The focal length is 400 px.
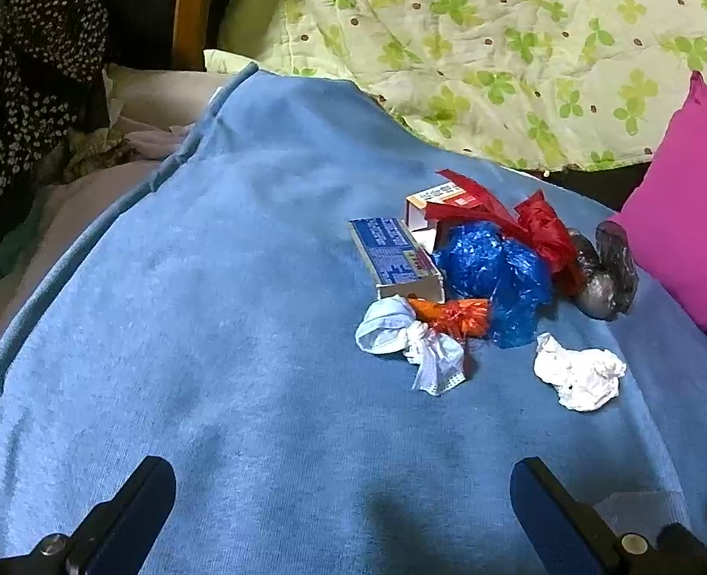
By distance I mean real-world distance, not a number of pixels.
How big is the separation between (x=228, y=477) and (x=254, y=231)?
0.233m

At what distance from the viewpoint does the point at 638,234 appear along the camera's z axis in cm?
53.5

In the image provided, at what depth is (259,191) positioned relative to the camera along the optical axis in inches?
16.65

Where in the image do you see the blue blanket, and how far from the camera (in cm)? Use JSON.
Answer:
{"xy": [226, 421], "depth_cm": 20.8}

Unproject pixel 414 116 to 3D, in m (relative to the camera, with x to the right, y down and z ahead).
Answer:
(0.135, -0.383, 0.814)

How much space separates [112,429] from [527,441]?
0.871 ft

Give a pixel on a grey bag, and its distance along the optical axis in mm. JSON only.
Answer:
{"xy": [605, 276], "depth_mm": 341}

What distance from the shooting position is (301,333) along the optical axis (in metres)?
0.269

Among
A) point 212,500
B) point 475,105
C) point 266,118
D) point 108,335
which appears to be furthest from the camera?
point 475,105

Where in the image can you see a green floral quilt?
(502, 16)

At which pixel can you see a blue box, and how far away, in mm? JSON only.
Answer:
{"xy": [396, 257], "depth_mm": 320}

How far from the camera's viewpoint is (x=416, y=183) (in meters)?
0.527

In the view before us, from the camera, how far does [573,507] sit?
0.235ft

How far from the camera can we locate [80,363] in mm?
214

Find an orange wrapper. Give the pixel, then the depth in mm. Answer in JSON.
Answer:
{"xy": [454, 315], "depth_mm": 288}

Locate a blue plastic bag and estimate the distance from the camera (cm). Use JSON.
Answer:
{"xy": [496, 279], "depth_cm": 30.6}

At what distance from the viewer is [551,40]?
0.790 metres

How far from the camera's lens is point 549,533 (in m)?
0.074

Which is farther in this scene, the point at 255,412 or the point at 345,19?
the point at 345,19

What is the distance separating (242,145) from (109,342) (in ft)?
1.262

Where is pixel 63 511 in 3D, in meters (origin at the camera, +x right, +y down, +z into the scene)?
(-0.158, 0.114, 0.144)

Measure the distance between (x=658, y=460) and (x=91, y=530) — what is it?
0.361 m

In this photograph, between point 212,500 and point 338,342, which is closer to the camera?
point 212,500
